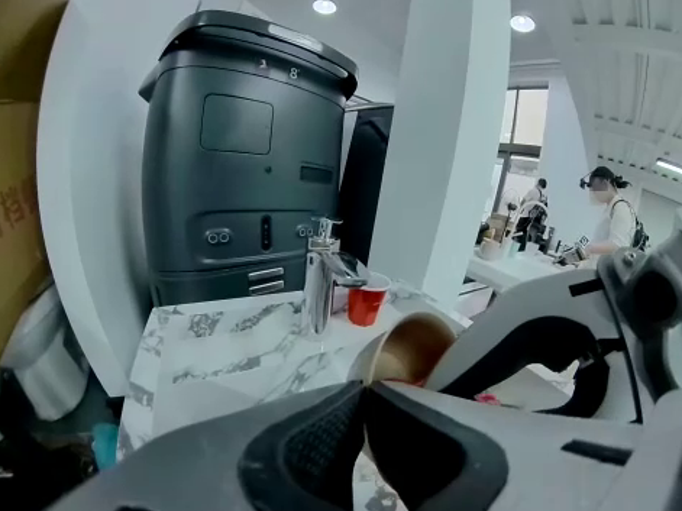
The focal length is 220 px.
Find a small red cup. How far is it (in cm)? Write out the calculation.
Location: (365, 300)
Endpoints: (349, 291), (381, 305)
Size in pixels = √((381 − 349)² + (305 − 291)²) = 35 px
Physical size ≈ 5.5 cm
Distance = focal length × physical size / size in pixels = 220 × 5.5 / 35 = 34.6 cm
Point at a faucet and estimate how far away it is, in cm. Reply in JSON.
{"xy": [330, 267], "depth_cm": 19.9}
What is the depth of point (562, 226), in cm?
349.9
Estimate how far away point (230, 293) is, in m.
0.510
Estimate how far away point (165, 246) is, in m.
0.398
